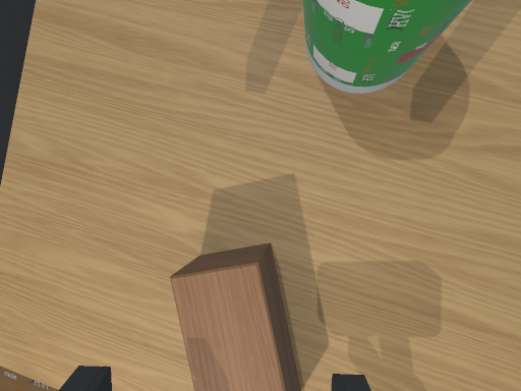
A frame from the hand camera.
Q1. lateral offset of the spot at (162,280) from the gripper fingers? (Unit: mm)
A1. 53 to the left

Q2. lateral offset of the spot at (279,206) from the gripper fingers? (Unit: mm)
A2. 22 to the right

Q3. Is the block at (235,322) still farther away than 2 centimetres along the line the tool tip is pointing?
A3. yes

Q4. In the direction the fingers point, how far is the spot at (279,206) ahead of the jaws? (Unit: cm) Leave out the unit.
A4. 10.7

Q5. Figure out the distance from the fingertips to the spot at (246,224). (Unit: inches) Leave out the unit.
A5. 4.4

